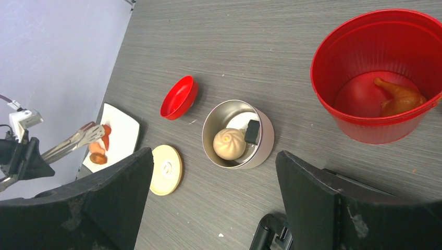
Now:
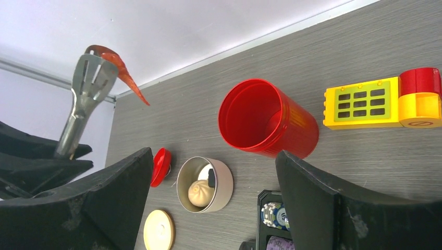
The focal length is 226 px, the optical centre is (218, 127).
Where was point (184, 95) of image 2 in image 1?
[231, 15]
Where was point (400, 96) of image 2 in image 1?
out of view
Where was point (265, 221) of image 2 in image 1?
hidden
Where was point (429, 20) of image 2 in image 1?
out of view
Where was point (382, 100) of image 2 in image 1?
out of view
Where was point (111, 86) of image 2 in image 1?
out of view
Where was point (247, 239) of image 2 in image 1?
[272, 210]
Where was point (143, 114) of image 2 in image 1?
[168, 28]
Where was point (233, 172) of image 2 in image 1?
[276, 131]
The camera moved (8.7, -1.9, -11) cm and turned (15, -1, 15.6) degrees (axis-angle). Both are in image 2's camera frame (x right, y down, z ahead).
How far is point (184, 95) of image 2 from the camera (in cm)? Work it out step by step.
Same point in image 1: (231, 15)
Lens distortion: small
With the camera's turn undone = (231, 15) rotated by (-15, 1, -15.6) degrees = (213, 81)
Parallax in x = 213 - 184 = 29 px
Pixels from centre = 213 - 218 = -5 px
Depth = (focal length * move right - pixels from centre * move ahead) / parallax = (226 * 8.7 - (-5) * (-11)) / 29 = (1966.2 - 55) / 29 = 1911.2 / 29 = 65.9 cm
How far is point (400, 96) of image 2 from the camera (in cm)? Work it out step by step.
Same point in image 1: out of view, so can't triangulate
Depth ~ 29.5 cm
